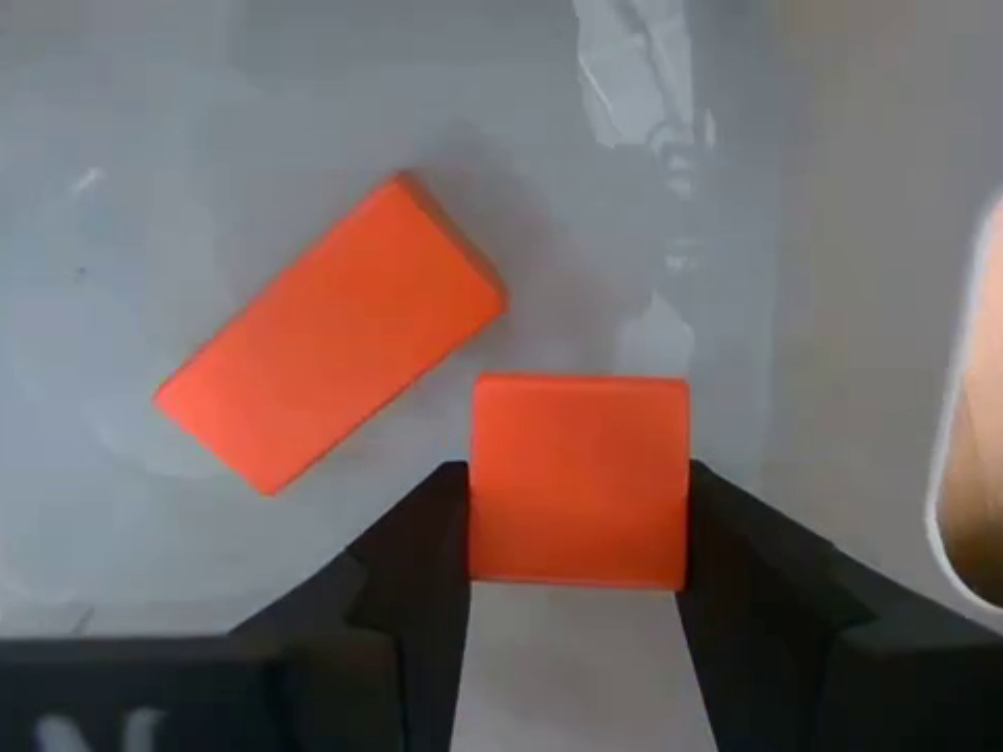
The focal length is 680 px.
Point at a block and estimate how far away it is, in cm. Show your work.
Location: (581, 437)
Edge pixels: (470, 478), (685, 485)
Apparent span = sqrt((685 - 470)^2 + (485 - 478)^2) = 215 px
True span ≈ 2.9 cm
Depth = focal length * true span / apparent span = 680 * 2.9 / 215 = 9.2 cm
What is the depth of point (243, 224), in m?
0.126
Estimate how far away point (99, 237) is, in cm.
12.6
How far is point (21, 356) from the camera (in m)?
0.134
